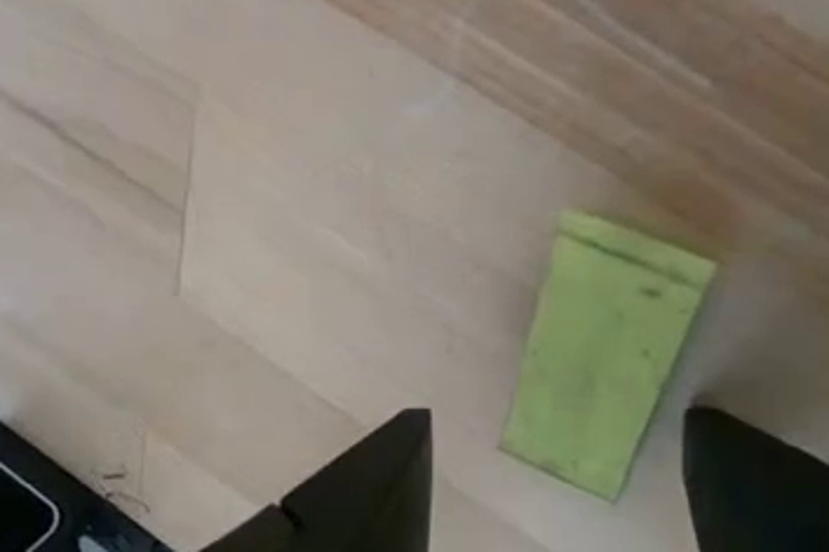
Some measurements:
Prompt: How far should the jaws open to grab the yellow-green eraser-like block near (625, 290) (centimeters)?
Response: Measured across, the yellow-green eraser-like block near (625, 290) comes to 2 cm.

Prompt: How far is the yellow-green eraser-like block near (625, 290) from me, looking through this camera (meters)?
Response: The distance from the camera to the yellow-green eraser-like block near (625, 290) is 0.10 m.

